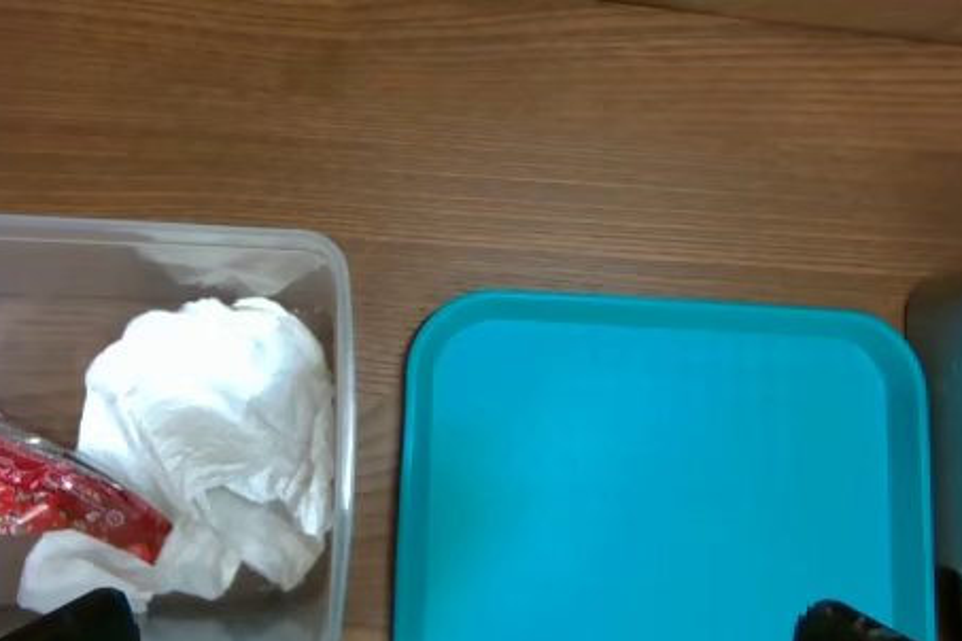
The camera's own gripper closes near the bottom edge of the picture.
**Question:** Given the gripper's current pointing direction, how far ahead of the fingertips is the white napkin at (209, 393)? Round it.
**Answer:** 9 in

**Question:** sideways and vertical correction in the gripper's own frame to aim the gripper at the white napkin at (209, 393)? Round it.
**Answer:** Left: 5 in, then down: 3 in

